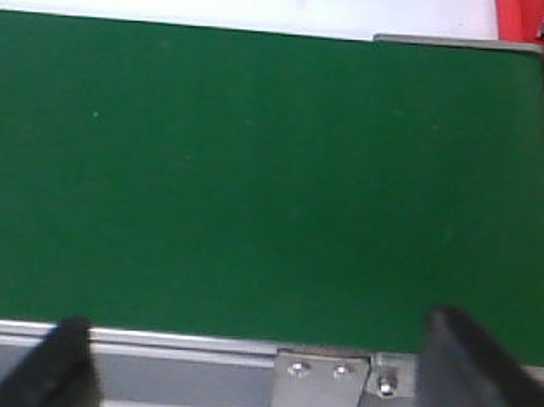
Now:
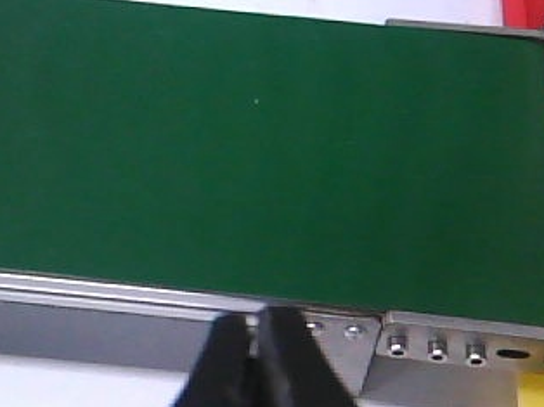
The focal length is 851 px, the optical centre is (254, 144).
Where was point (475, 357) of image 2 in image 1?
hidden
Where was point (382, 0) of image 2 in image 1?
[372, 3]
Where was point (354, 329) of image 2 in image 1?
[342, 370]
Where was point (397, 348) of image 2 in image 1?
[387, 389]
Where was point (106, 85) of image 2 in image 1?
[83, 112]
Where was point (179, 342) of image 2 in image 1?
[163, 382]
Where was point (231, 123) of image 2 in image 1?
[214, 151]
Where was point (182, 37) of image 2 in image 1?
[162, 57]
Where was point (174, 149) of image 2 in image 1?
[154, 181]
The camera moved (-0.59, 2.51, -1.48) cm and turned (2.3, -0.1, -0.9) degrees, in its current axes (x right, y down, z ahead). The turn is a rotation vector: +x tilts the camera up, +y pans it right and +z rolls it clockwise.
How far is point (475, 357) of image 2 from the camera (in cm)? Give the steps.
Match in image 1: hidden, so can't triangulate
Depth ≈ 30.7 cm
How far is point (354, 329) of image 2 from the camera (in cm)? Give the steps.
Match in image 1: (342, 370)
Lens distortion: small
Corrected for the turn = (342, 370) rotated by (-2.3, 0.1, 0.9) degrees = (341, 408)
Shift in y = 408 - 329 = 79 px
Pixels from centre = 408 - 144 = 264 px
Depth = (focal length × move down - pixels from centre × move ahead) / shift = (851 × 2.51 - 264 × (-1.48)) / 79 = (2136.01 - (-390.72)) / 79 = 2526.73 / 79 = 32.0 cm
